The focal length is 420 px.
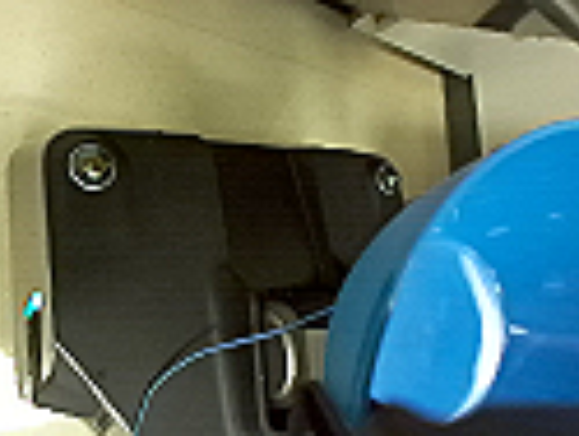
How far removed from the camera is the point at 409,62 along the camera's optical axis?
4.792 feet

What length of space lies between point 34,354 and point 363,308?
17.79 inches

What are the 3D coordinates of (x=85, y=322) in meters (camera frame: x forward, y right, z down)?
(0.447, -0.225, 0.115)

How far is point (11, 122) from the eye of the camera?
0.697 metres

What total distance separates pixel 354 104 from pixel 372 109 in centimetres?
8.1

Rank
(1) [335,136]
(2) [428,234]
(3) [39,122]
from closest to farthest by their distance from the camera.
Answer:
(2) [428,234] → (3) [39,122] → (1) [335,136]

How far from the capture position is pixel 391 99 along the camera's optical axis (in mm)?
1370

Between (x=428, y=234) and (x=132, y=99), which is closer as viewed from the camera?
(x=428, y=234)

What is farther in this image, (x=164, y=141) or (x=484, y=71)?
(x=484, y=71)

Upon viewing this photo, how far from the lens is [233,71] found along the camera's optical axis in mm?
994

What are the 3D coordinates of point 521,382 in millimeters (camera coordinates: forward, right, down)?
(191, 100, 72)

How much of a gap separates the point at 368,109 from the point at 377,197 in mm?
582

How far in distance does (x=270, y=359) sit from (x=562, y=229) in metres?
0.387

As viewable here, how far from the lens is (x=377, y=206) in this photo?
79.1 centimetres

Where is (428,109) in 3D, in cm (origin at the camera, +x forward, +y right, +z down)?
(149.9, 47.7, -37.7)

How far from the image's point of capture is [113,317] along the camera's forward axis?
46.4 centimetres

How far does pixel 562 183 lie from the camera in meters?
0.168

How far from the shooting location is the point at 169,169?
54.9cm

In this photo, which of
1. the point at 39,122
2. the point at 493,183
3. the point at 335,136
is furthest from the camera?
the point at 335,136

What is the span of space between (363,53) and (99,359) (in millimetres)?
1168

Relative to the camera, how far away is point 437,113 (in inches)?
60.41

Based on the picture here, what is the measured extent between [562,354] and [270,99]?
0.949 meters

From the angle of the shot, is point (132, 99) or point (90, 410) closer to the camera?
point (90, 410)
